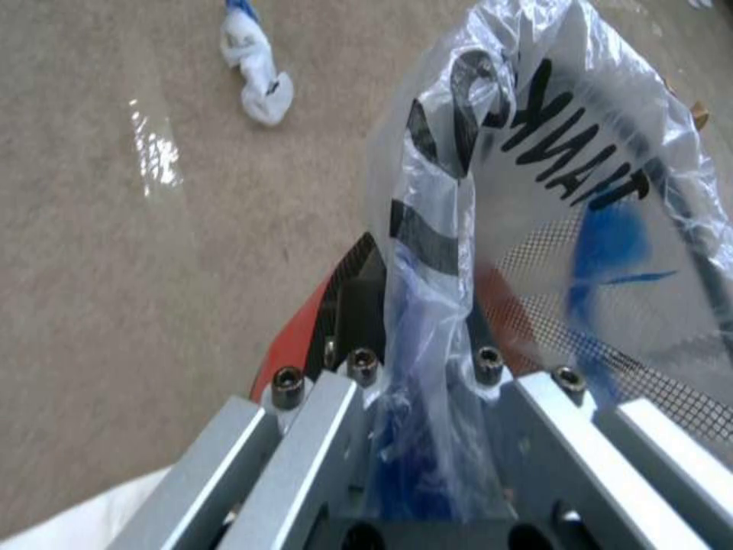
Please tell me whether the white-and-blue crumpled tissue located at (255, 69) or the spot at pixel (95, 480) is farther from the camera.
white-and-blue crumpled tissue located at (255, 69)
Who's closer to the camera, the spot at pixel (236, 83) or the spot at pixel (342, 42)?
spot at pixel (236, 83)
How big is the depth gap between the spot at pixel (115, 92) and the spot at pixel (137, 365)? Answer in cm. Roughly is fine. Just the number.
9
how far is it the white-and-blue crumpled tissue located at (255, 69) to the spot at pixel (115, 92)
Answer in cm. Roughly is fine. Just the number.
17
Distance of the spot at pixel (43, 341) from the lens? Answer in cm. Roughly is fine. Just the number.
35
depth of the spot at pixel (50, 114)
Answer in cm. Roughly is fine. Just the number.
42
